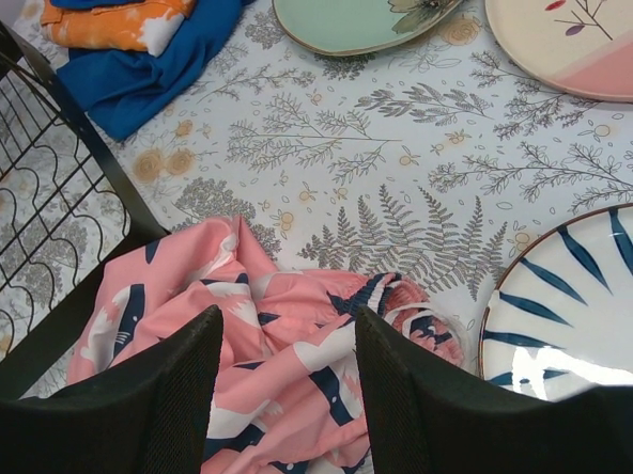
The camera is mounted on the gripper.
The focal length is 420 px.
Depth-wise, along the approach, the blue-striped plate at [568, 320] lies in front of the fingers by 5.9cm.
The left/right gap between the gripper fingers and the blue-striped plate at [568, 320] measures 17.6cm to the right.
